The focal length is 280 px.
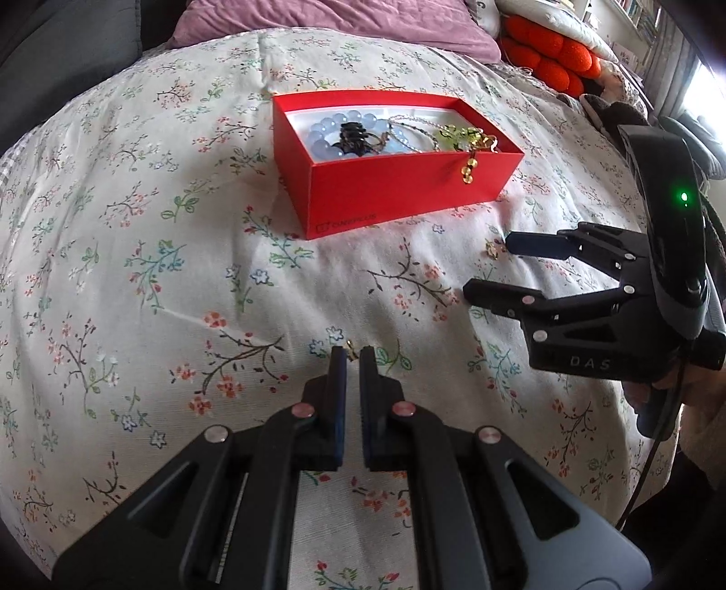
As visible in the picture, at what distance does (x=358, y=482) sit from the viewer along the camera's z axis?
0.328ft

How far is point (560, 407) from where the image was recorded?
12.9 cm

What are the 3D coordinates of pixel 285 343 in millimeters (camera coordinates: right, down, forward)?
(-31, 28, 128)

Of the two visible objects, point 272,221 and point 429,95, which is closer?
point 272,221

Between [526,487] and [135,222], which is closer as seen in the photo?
[526,487]

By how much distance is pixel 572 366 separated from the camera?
8.6 cm

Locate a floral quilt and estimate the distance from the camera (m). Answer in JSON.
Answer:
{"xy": [136, 254], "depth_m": 0.137}

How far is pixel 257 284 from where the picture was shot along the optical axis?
5.46 inches

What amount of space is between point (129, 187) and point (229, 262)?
13.5 centimetres

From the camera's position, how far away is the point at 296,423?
7.1 centimetres

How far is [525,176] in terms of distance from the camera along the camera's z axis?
0.824 feet

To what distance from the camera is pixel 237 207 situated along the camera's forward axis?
0.16 m

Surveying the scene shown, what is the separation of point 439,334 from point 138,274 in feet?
0.59

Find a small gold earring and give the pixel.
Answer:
[352,348]

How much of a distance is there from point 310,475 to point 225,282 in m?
0.10

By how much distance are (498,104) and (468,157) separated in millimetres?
331

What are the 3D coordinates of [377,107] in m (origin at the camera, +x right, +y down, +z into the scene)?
(0.021, -0.142, 0.190)

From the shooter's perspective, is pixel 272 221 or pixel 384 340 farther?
pixel 272 221

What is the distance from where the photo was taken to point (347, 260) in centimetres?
16.1
